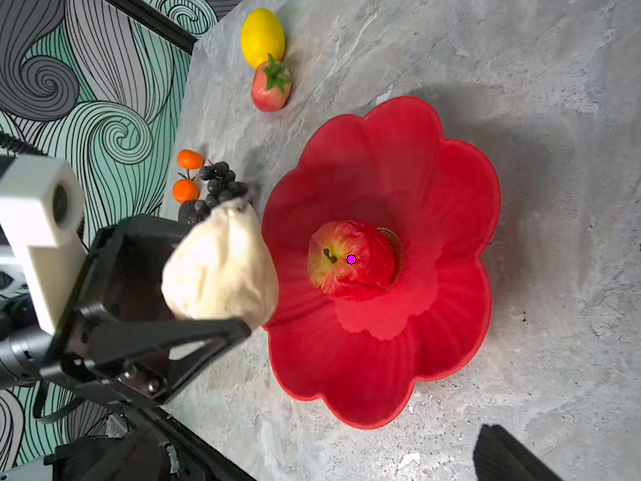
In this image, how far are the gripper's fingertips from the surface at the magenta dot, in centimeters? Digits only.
19.0
